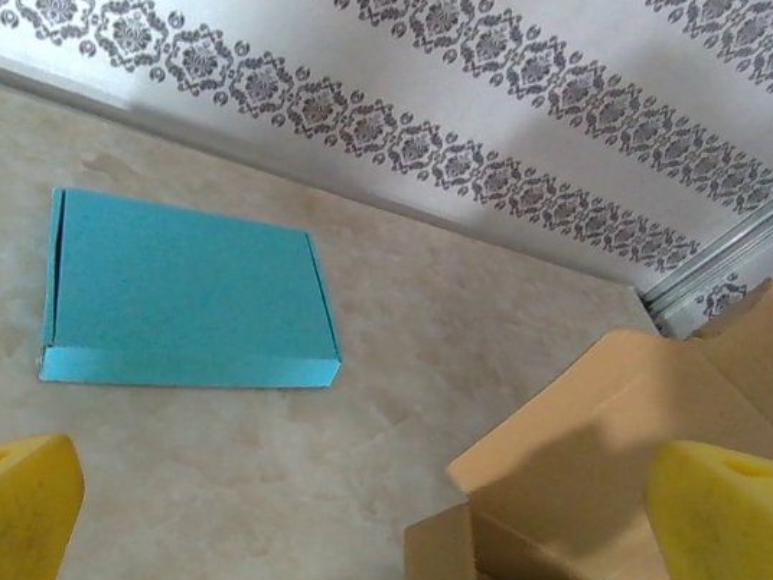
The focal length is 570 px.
Relative to the TCP, is the teal flat box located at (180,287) off to the right? (Y/N)

N

The teal flat box — how far ahead of the fingertips along the approach axis in millimeters? Number only.

272

